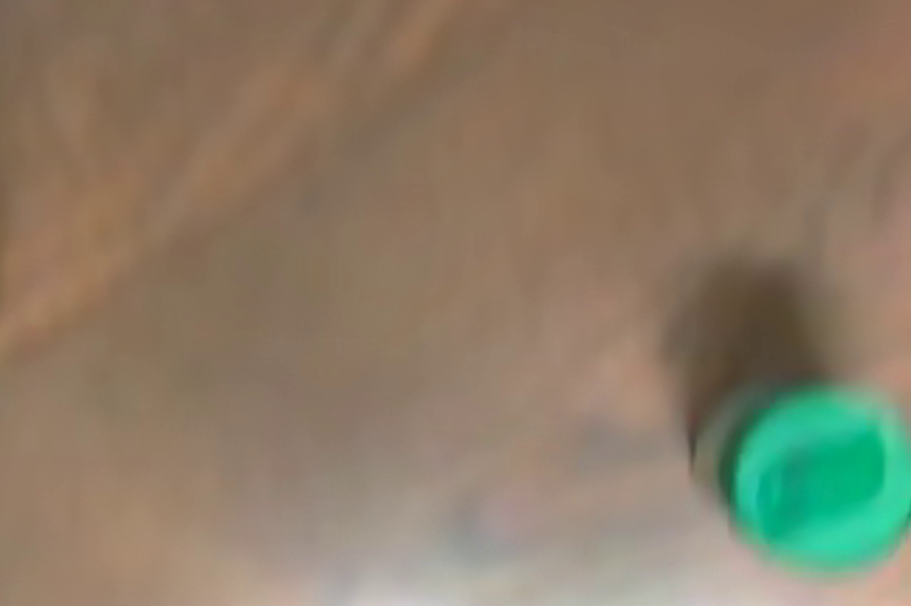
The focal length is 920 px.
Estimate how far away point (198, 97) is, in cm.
44.2
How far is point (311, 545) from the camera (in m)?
0.446
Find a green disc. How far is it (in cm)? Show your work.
Location: (819, 460)
Endpoints: (822, 387), (822, 567)
Size in the image = 567 - 387 = 180 px
Real size: about 6.5 cm
Distance from the camera = focal length * real size / size in the image = 920 * 6.5 / 180 = 33.2 cm
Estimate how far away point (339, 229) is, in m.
0.434
